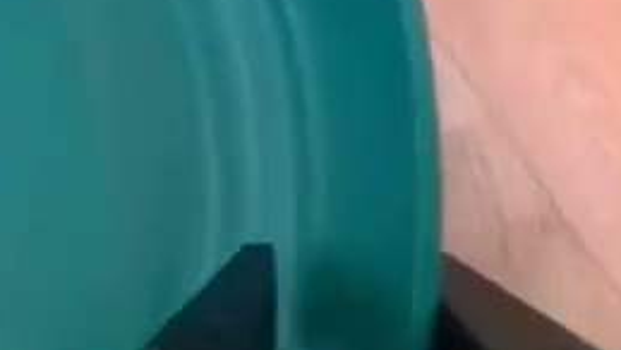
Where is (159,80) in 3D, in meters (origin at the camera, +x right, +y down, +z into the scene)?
(-0.025, -0.016, 0.127)

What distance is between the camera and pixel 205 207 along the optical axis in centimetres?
12.3

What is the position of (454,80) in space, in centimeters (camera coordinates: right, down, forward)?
(2.3, -1.5, 12.7)

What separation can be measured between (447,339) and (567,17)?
65 mm

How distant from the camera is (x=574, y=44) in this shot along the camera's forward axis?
125 mm

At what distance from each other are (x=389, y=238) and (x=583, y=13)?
54 millimetres

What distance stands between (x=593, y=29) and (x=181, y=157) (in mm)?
68

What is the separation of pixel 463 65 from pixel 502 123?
0.037 ft

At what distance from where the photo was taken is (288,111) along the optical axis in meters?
0.12

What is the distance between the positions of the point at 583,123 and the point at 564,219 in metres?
0.01

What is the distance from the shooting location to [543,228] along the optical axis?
4.75 inches

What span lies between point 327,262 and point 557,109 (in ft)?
0.15

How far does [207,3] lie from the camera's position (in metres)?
0.12

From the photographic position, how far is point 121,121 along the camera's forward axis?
0.13 metres

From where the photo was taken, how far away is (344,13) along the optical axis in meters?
0.11

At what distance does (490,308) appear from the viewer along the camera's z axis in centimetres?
8.4

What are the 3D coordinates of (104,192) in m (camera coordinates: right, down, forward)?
(-0.034, 0.003, 0.127)

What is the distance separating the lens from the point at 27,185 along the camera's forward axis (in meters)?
0.13
